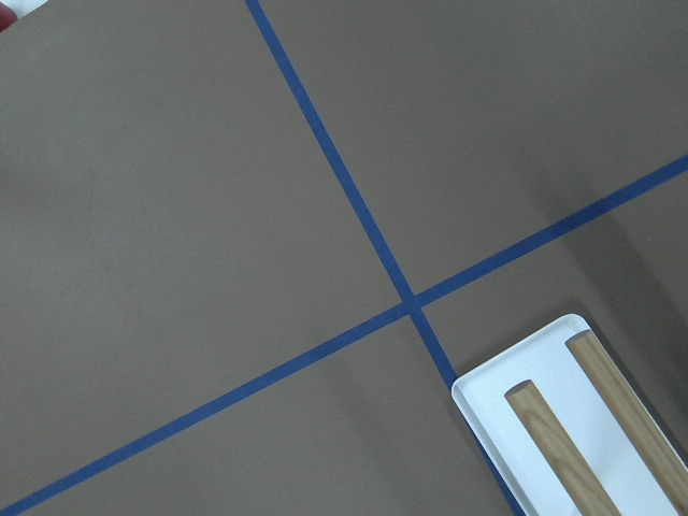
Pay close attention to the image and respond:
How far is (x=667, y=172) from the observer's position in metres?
0.348

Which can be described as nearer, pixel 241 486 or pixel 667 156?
pixel 667 156

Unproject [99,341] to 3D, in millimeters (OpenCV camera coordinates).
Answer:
(-205, 67, 419)

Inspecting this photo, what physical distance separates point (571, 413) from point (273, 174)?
282mm

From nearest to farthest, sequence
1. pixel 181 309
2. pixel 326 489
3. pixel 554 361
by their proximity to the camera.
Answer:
pixel 554 361 < pixel 326 489 < pixel 181 309

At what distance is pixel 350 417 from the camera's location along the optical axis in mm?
374

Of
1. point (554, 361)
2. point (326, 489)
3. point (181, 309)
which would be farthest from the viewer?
point (181, 309)

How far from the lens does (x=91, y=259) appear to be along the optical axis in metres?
0.427

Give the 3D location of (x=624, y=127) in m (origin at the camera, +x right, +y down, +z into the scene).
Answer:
(0.200, -0.095, 0.356)

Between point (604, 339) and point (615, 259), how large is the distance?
0.184 feet

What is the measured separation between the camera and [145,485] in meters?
0.400

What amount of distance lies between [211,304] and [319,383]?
0.355 feet

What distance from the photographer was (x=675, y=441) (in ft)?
1.091

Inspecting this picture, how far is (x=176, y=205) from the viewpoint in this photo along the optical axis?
1.366ft

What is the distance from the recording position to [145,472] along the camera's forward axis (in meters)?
0.401

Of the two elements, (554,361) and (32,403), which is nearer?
(554,361)

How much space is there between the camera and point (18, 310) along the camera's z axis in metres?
0.436

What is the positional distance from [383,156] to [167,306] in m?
0.213

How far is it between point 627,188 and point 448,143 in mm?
129

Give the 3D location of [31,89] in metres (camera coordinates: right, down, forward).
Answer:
(-0.285, -0.156, 0.454)

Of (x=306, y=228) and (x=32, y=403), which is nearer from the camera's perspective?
(x=306, y=228)

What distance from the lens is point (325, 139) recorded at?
397 mm

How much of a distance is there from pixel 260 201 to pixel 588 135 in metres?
0.251
